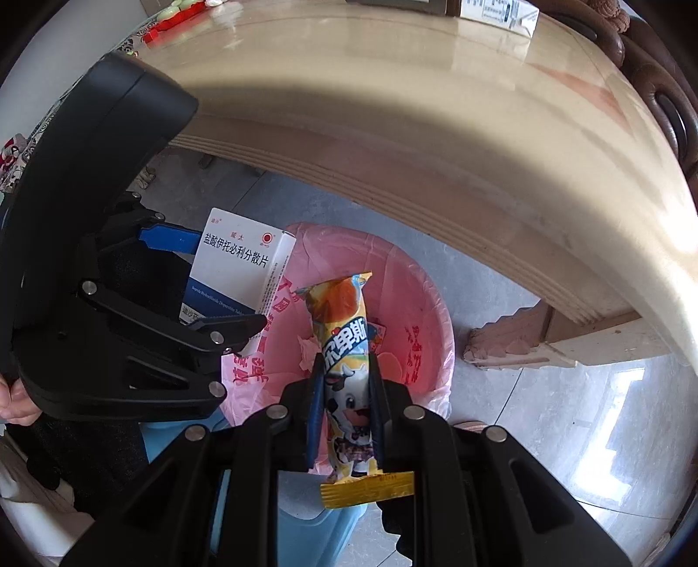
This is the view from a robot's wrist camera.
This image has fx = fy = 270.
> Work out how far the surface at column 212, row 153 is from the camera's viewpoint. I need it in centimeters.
23.3
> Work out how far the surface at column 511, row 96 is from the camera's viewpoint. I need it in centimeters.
8.3
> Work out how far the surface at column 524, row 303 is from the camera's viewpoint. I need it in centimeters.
50.5
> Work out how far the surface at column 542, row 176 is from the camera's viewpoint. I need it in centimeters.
7.4
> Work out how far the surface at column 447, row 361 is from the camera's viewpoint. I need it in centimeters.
23.5
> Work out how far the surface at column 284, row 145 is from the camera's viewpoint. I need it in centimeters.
17.3
